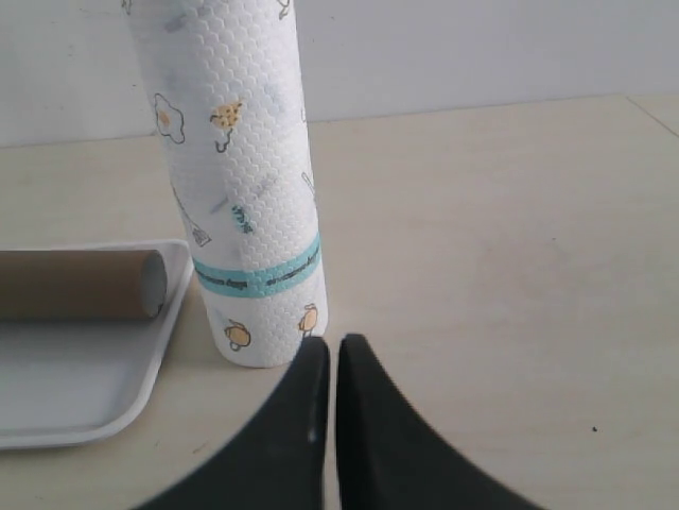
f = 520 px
Could you work out the distance between the spot at 349,126 and the spot at 166,219 in m? Round it. Reply in plain English.
Answer:
roughly 0.26 metres
Can you estimate how far the spot at 192,383 is from the spot at 358,396 in m? Round it. Reply in plain English.
Answer:
Roughly 0.28 metres in a straight line.
Now determine: the spot at 192,383 or the spot at 68,64, which is farther from the camera? Reply in plain English.
Answer:
That would be the spot at 68,64.
How far from the camera would you say the spot at 166,219 is in m? Round it. Reply in plain English.
Answer:
Close to 0.51 metres.
Estimate how far from the lens the spot at 573,264 is. Answer in m. Round it. Reply in plain English.
Answer:
Looks like 0.41 metres.
how far away is the spot at 349,126 from the camera in this shot
Answer in m. Round it. Reply in plain English.
Answer:
The depth is 0.66 metres.
